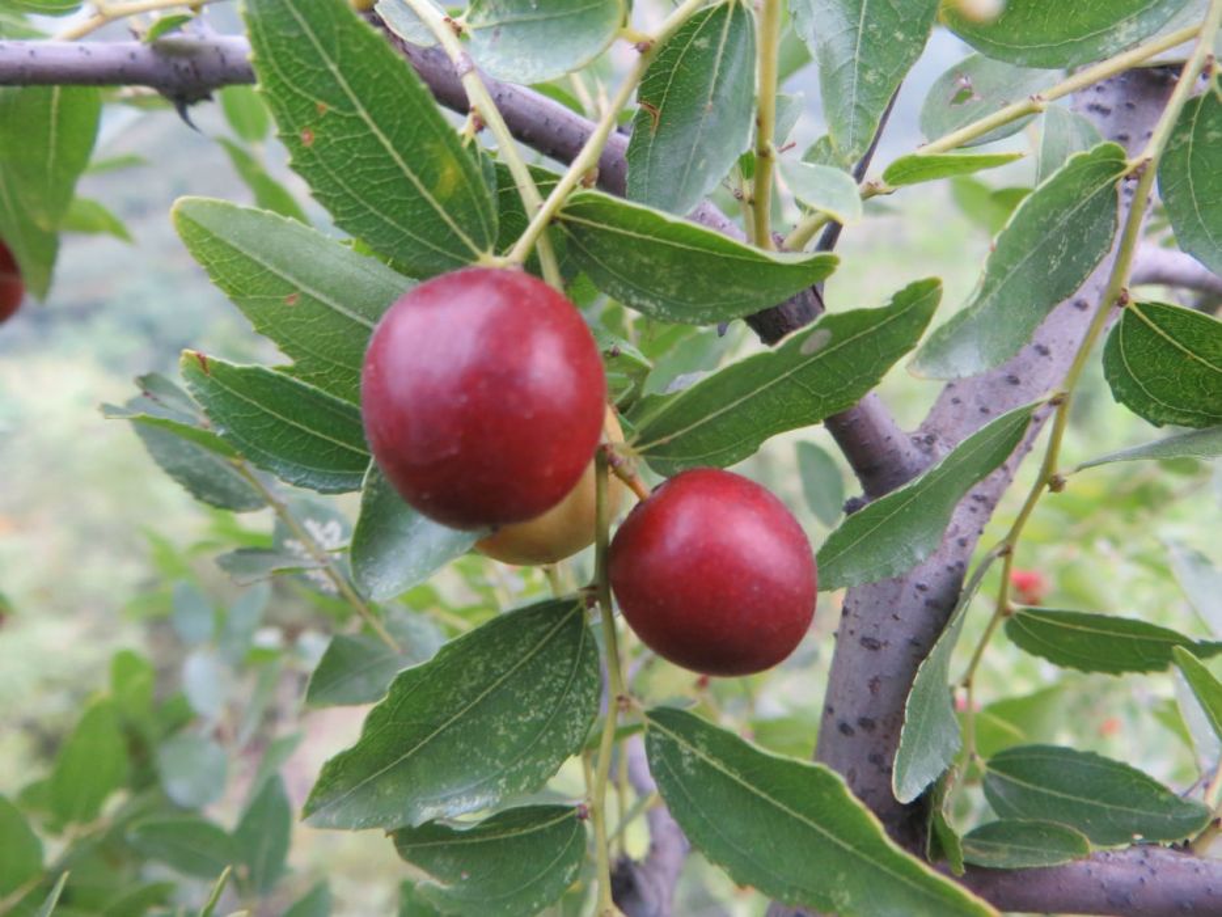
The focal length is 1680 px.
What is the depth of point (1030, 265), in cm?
16.3
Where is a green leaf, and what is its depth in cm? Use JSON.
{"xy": [785, 385], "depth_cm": 15.8}
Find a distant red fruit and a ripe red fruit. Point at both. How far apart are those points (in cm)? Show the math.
Distant red fruit: pixel (715, 574), depth ≈ 15.4 cm
Ripe red fruit: pixel (483, 396), depth ≈ 13.4 cm
Gap across the image ≈ 2.5 cm
Depth gap = 15.4 − 13.4 = 2.0 cm
Total distance = √(gap across the image² + depth gap²) = √(2.5² + 2.0²) = 3.2 cm
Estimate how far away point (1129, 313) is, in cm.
17.7
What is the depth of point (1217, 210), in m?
0.174
